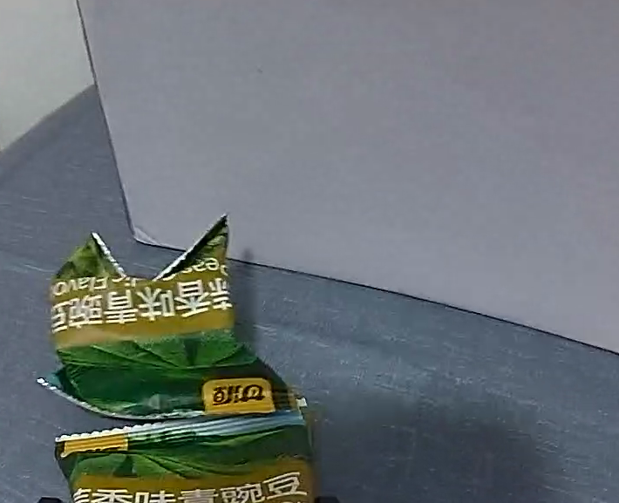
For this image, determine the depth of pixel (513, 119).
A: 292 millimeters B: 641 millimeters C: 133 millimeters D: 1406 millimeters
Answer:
C
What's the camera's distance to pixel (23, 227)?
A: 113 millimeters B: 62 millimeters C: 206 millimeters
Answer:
C
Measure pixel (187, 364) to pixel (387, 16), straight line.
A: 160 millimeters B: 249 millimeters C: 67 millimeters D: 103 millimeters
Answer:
D
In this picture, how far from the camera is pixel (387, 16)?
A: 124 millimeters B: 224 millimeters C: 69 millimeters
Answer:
A
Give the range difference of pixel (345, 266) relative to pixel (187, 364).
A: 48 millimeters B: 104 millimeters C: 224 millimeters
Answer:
A
